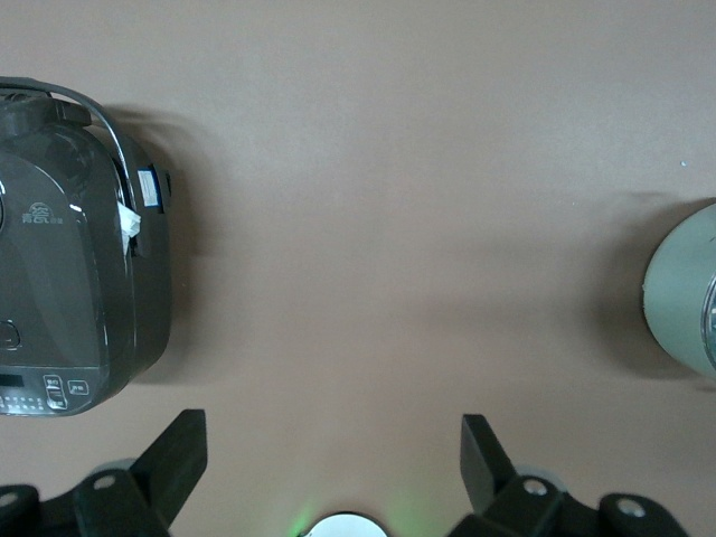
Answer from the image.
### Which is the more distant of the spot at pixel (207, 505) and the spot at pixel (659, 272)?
The spot at pixel (207, 505)

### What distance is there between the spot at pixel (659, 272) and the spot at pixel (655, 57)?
Approx. 28.1 centimetres

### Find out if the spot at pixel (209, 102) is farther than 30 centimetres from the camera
Yes

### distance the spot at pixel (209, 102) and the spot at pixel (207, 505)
Approx. 65.1 centimetres

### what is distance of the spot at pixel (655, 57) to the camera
Approx. 56.1 centimetres

